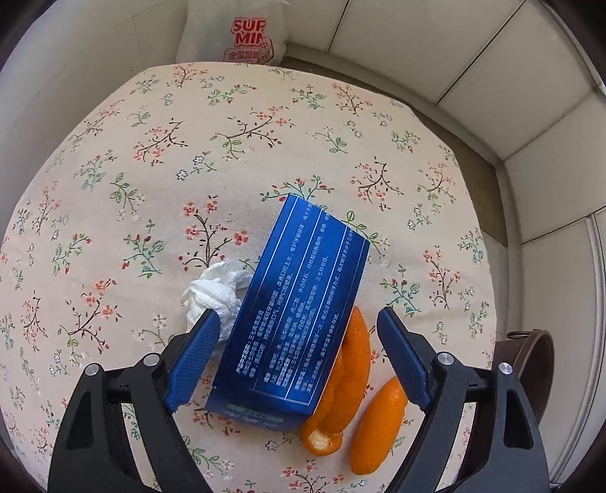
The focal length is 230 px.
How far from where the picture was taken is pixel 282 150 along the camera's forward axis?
18.7cm

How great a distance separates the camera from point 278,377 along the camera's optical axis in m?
0.103

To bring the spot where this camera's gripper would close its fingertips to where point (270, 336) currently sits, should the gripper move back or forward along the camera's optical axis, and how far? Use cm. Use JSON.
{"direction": "back", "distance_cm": 2.4}

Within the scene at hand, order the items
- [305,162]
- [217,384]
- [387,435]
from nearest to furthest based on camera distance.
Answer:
[217,384]
[387,435]
[305,162]

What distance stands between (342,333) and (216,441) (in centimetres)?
12.4

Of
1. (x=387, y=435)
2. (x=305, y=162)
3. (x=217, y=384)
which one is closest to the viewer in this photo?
(x=217, y=384)

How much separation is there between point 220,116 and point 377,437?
0.296 meters

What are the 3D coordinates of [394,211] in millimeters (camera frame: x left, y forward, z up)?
(-86, 195, 36)

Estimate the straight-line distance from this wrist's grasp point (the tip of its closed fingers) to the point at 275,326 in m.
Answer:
0.025

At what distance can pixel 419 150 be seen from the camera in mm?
230

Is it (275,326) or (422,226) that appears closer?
(275,326)

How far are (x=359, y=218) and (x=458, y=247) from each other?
12.4 cm

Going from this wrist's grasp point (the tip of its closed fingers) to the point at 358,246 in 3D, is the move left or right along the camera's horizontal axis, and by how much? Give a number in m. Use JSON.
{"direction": "right", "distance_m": 0.034}

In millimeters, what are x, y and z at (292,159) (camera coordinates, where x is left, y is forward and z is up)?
(5, 187, 77)

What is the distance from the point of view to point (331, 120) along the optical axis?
0.689 feet

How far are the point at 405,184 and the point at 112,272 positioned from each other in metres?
0.270

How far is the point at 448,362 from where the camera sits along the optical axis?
0.212ft

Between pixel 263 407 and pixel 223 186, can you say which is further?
pixel 223 186

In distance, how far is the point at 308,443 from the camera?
108mm

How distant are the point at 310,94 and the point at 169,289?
235 millimetres

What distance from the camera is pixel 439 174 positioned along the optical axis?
0.228 m

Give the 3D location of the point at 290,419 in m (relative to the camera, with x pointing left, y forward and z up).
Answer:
(0.004, 0.105, -0.093)

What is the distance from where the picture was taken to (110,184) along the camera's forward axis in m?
0.149

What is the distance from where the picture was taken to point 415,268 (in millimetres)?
184

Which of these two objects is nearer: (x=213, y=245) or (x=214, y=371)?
(x=214, y=371)

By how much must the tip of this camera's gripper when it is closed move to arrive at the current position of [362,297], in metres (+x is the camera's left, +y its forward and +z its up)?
(-0.048, 0.037, 0.000)
